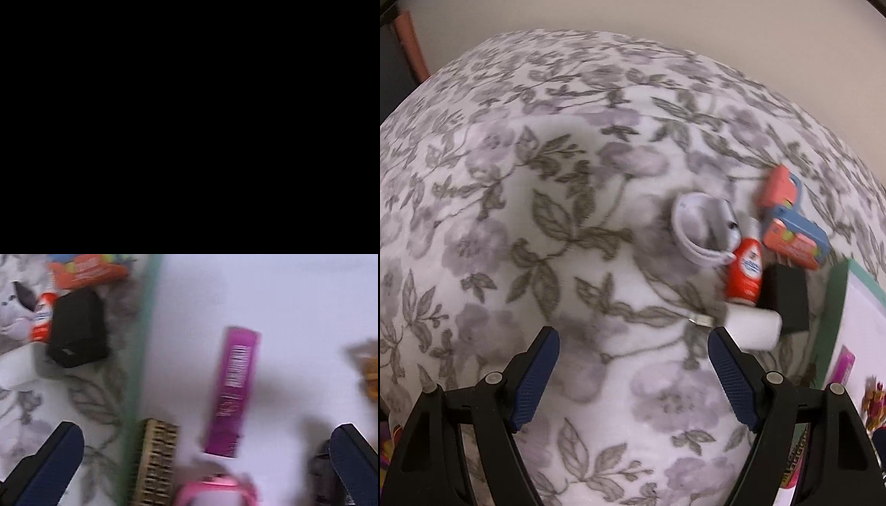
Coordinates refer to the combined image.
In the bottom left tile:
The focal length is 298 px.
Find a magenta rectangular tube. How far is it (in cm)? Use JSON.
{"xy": [233, 391], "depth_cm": 17.4}
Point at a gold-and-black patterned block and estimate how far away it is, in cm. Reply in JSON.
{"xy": [151, 485], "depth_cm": 14.6}
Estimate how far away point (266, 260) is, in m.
0.22
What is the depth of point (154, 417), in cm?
18.8
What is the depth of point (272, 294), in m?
0.21
